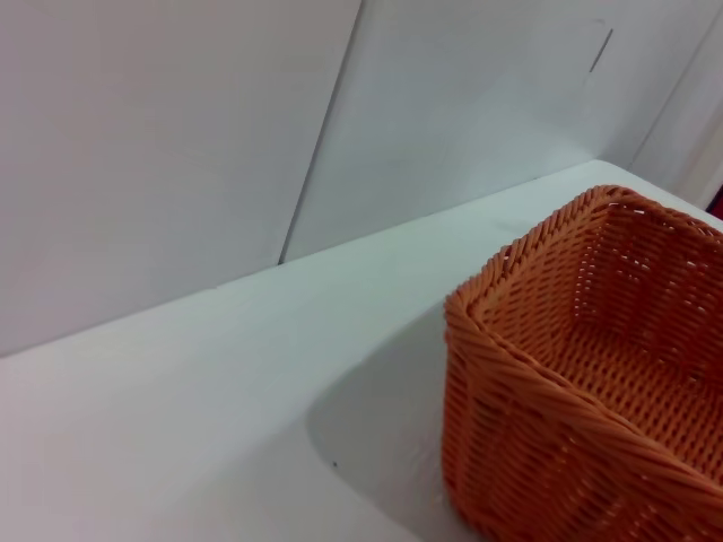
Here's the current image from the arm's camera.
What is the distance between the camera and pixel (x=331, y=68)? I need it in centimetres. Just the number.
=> 36.3
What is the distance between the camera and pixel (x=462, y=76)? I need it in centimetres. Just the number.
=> 47.8
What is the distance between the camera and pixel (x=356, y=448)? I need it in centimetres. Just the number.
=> 31.9
